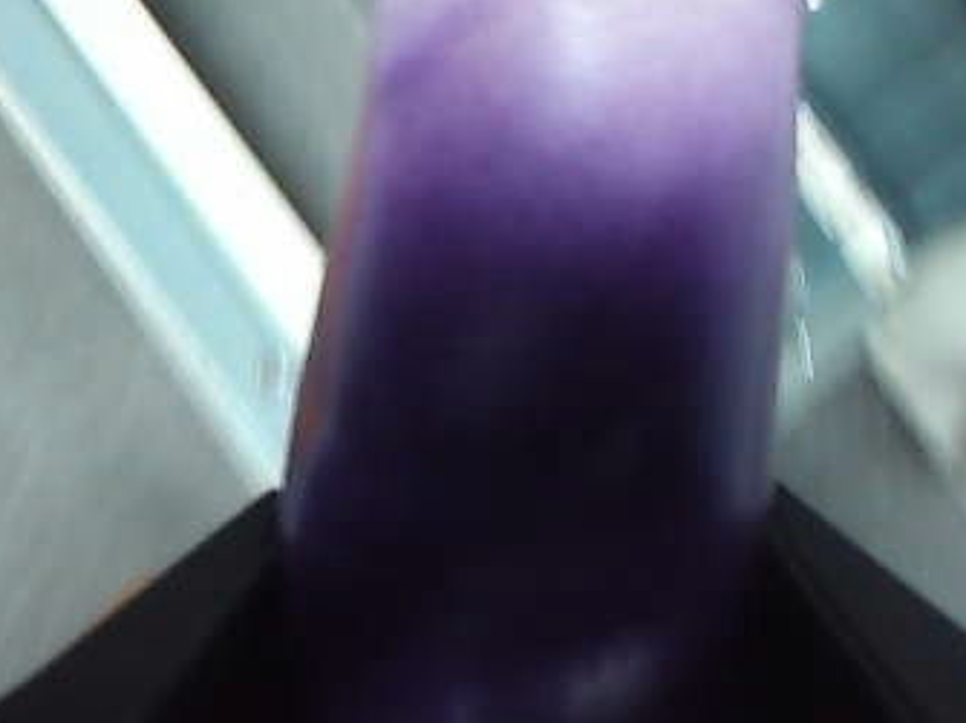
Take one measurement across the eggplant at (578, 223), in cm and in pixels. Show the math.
True span ~ 3.8 cm
Endpoints: (343, 206), (788, 239)
Span in the image = sqrt((788 - 343)**2 + (239 - 206)**2) = 446 px
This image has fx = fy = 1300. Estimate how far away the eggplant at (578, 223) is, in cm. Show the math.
Distance from the camera = focal length * true span / span in the image = 1300 * 3.8 / 446 = 11.1 cm
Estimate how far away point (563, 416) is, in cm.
10.1
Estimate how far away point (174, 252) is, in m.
0.297
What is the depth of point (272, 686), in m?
0.107
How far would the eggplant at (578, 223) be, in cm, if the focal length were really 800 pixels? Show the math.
Distance from the camera = focal length * true span / span in the image = 800 * 3.8 / 446 = 6.8 cm
